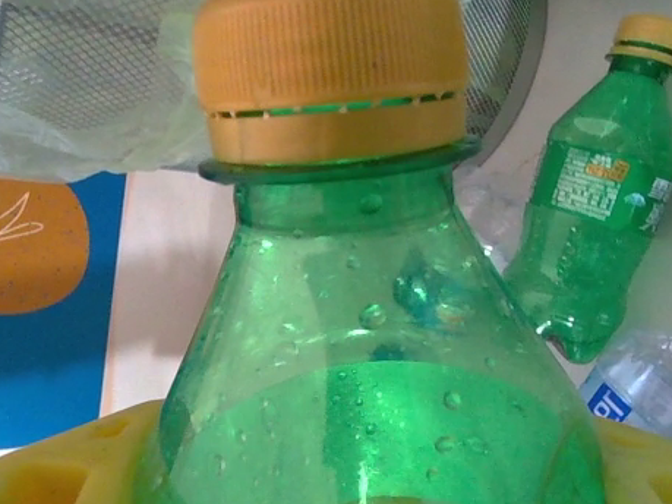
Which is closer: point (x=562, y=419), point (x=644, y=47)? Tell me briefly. Pretty sure it's point (x=562, y=419).
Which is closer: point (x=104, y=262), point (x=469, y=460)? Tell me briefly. Pretty sure it's point (x=469, y=460).
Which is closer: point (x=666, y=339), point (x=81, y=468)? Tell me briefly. Pretty sure it's point (x=81, y=468).
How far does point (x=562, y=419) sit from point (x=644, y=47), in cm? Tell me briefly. 23.9 centimetres
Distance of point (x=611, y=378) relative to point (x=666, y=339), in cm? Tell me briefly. About 5.5 centimetres, straight-line.
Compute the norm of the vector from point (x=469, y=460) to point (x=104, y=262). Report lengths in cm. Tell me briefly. Somewhere around 67.0 centimetres.
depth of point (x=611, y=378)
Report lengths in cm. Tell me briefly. It's 23.2 centimetres away.
